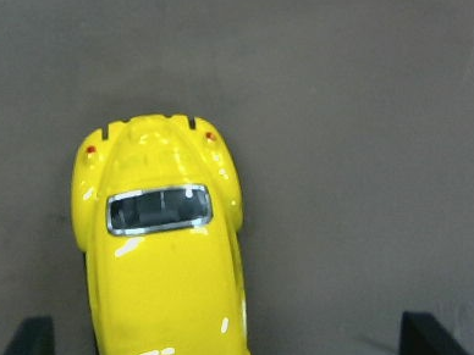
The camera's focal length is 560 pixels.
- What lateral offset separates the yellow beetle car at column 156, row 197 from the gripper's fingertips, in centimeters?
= 1.8 left
